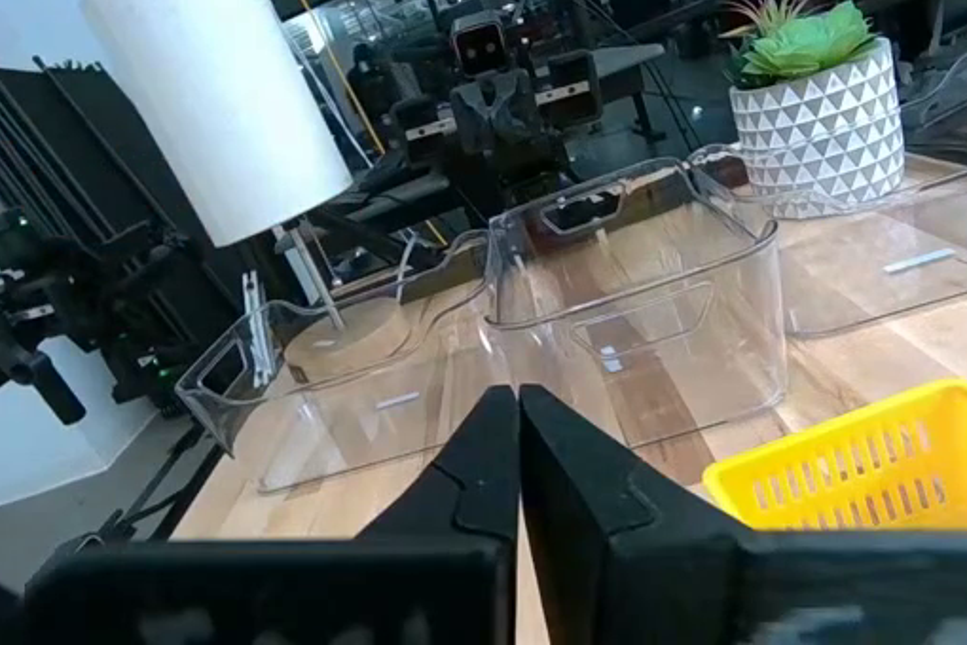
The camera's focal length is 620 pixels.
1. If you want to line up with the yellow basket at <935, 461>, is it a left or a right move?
right
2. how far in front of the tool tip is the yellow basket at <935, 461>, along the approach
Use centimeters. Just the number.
13
